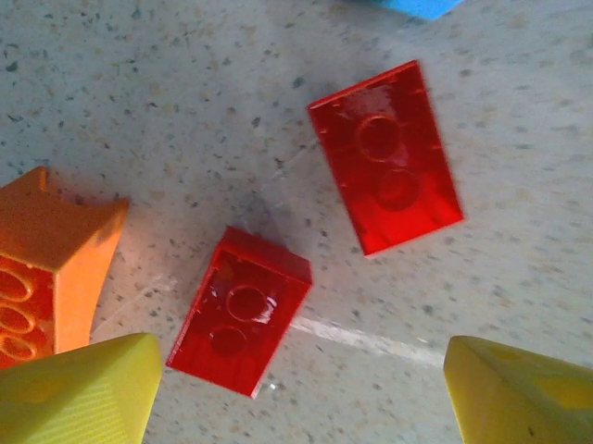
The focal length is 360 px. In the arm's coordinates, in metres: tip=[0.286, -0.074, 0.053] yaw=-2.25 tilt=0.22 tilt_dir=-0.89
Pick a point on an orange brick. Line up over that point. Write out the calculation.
Orange brick: at (46, 268)
Spot straight below the gripper: (298, 312)
Gap right in the picture ≈ -0.067 m
Gap up in the picture ≈ 0.022 m
Picture right, in the arm's axes = (cos(yaw), sin(yaw)) = (cos(-2.25), sin(-2.25)) = (-0.628, -0.778)
Picture up, in the arm's axes = (-sin(yaw), cos(yaw)) = (0.778, -0.628)
Move = gap right × picture right + gap up × picture up = -0.067 × (-0.628, -0.778) + 0.022 × (0.778, -0.628) = (0.059, 0.038) m
Goal = tip + move = (0.286, -0.074) + (0.059, 0.038) = (0.345, -0.036) m
Distance to move = √(0.059² + 0.038²) = 0.070 m
Lined up before moving (within 0.02 m)? 0.070 ≥ 0.02, so no
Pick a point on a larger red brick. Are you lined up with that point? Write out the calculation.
Larger red brick: at (385, 157)
Spot straight below the gripper: (298, 312)
Gap right in the picture ≈ 0.024 m
Gap up in the picture ≈ 0.048 m
Picture right, in the arm's axes = (cos(yaw), sin(yaw)) = (cos(-2.25), sin(-2.25)) = (-0.628, -0.778)
Picture up, in the arm's axes = (-sin(yaw), cos(yaw)) = (0.778, -0.628)
Move = gap right × picture right + gap up × picture up = 0.024 × (-0.628, -0.778) + 0.048 × (0.778, -0.628) = (0.022, -0.049) m
Goal = tip + move = (0.286, -0.074) + (0.022, -0.049) = (0.308, -0.123) m
Distance to move = √(0.022² + (-0.049)²) = 0.054 m
Lined up (within 0.02 m)? 0.054 ≥ 0.02, so no
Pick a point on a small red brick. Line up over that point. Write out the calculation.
Small red brick: at (239, 313)
Spot straight below the gripper: (298, 312)
Gap right in the picture ≈ -0.020 m
Gap up in the picture ≈ -0.001 m
Picture right, in the arm's axes = (cos(yaw), sin(yaw)) = (cos(-2.25), sin(-2.25)) = (-0.628, -0.778)
Picture up, in the arm's axes = (-sin(yaw), cos(yaw)) = (0.778, -0.628)
Move = gap right × picture right + gap up × picture up = -0.020 × (-0.628, -0.778) + (-0.001) × (0.778, -0.628) = (0.012, 0.016) m
Goal = tip + move = (0.286, -0.074) + (0.012, 0.016) = (0.298, -0.058) m
Distance to move = √(0.012² + 0.016²) = 0.02000 m
Lined up before moving (within 0.02 m)? 0.02000 ≥ 0.02, so no
